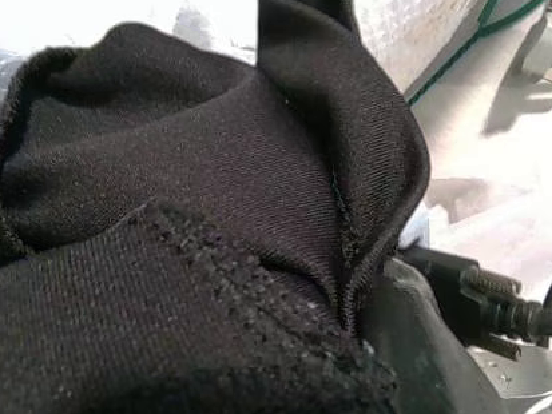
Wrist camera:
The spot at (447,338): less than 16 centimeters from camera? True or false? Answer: True.
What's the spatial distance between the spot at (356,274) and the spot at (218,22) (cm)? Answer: 13.4
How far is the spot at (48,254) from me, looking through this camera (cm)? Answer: 6.8
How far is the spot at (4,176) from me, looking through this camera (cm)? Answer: 8.1
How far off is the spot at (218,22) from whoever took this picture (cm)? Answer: 18.3
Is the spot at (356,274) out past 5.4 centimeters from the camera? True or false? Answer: True.
